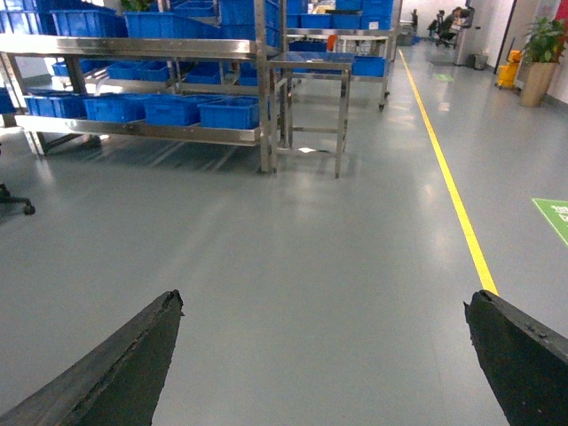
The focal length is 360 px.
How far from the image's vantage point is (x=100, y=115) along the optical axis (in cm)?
250.4

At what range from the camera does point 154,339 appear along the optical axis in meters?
0.082

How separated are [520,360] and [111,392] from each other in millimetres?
87

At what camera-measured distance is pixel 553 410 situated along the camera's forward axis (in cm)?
7.3

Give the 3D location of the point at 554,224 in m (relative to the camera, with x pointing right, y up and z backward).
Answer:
(1.514, -0.027, -2.026)

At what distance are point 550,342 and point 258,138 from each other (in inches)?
96.23

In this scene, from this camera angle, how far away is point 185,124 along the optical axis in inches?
97.55

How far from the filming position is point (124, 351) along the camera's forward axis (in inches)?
2.90

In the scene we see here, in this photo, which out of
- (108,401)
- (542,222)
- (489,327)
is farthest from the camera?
(542,222)

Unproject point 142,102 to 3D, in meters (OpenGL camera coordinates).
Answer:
(-1.098, 0.881, -2.655)

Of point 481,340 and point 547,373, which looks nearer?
point 547,373

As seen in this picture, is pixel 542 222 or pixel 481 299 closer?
pixel 481 299

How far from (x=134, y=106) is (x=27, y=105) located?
0.790 meters

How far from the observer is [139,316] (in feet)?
0.282

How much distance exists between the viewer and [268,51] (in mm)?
2318

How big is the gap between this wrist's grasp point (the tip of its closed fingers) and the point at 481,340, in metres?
0.043

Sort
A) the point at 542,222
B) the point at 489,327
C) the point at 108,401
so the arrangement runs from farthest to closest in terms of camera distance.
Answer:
1. the point at 542,222
2. the point at 489,327
3. the point at 108,401

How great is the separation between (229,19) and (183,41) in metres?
0.535

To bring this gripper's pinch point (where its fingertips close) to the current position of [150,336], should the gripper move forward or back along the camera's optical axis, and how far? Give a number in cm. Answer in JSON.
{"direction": "back", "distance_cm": 2.1}

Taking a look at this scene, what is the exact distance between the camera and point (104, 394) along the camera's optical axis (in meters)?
0.066

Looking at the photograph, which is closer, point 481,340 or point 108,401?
point 108,401

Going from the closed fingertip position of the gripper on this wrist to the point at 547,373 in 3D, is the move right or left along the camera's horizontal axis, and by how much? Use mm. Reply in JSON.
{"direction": "right", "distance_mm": 44}

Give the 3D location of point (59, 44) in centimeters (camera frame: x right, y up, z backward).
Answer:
(-149.1, 113.8, -230.0)

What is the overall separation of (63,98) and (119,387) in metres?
3.040

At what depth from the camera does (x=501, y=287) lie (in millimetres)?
1562

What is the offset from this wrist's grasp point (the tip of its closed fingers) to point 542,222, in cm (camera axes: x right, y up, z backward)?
(145.9, 1.1, -195.3)

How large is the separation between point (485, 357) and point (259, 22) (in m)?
2.351
